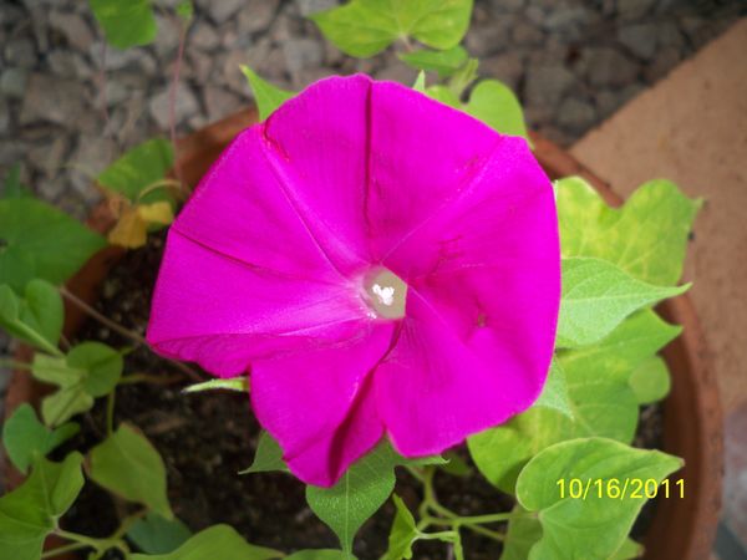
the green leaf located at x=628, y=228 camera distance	0.416 m.
